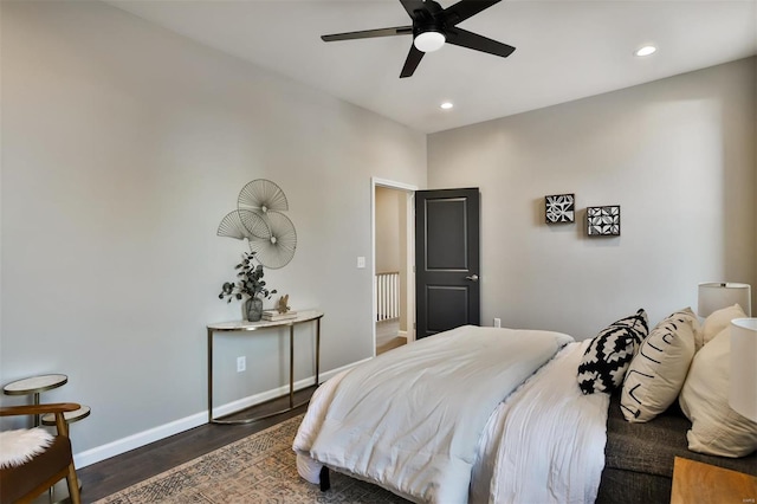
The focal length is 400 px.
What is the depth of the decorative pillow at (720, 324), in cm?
181.9
